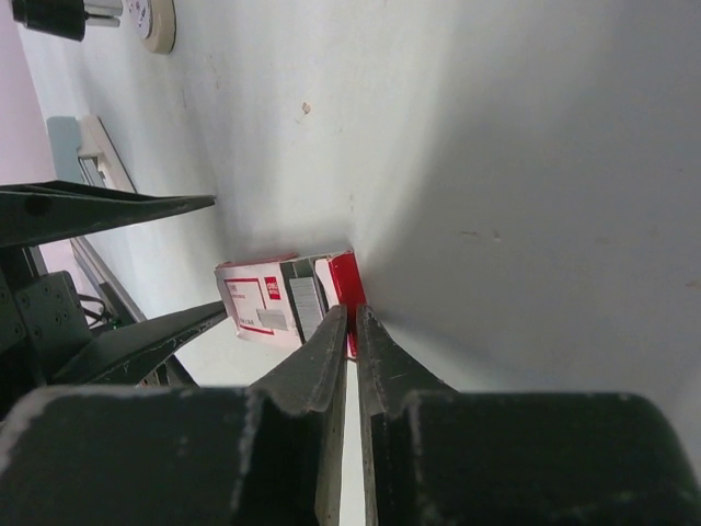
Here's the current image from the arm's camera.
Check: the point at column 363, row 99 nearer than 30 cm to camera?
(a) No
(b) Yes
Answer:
b
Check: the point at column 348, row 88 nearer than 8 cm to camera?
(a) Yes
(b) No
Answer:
b
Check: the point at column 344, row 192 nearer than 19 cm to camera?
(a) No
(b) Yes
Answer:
b
